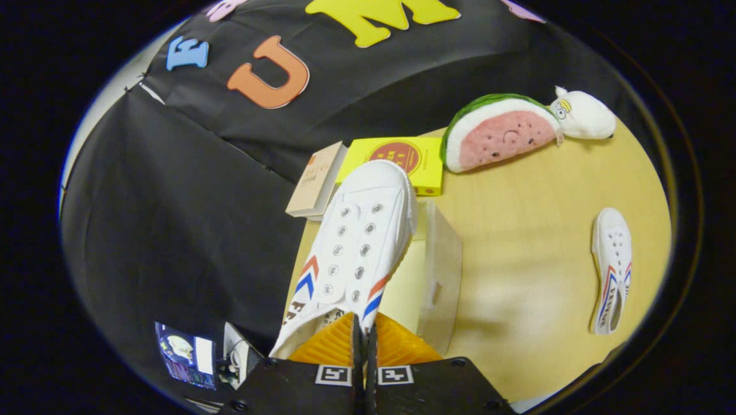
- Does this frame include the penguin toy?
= No
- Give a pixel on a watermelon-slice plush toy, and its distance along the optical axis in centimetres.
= <499, 138>, 32.1 centimeters
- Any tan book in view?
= Yes
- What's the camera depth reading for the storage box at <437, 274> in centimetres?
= 22.9
